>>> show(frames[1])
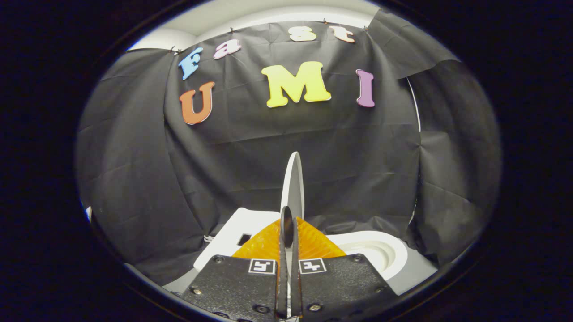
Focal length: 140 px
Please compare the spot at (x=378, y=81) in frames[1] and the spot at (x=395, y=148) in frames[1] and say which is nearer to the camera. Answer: spot at (x=378, y=81) in frames[1]
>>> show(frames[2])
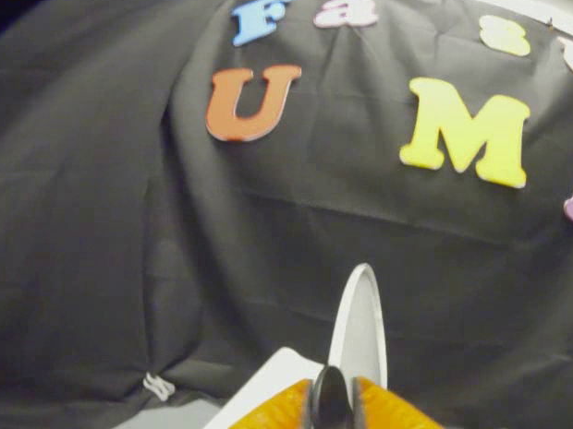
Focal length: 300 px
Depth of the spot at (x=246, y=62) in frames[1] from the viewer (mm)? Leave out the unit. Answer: 722
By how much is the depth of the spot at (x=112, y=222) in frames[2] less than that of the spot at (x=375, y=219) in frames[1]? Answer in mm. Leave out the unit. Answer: 138
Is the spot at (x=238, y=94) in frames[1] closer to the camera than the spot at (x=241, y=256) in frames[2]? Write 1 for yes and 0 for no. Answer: 1
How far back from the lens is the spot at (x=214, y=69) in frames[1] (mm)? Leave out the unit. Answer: 723
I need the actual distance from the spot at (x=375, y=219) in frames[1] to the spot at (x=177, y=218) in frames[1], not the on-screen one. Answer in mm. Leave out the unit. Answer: 1671
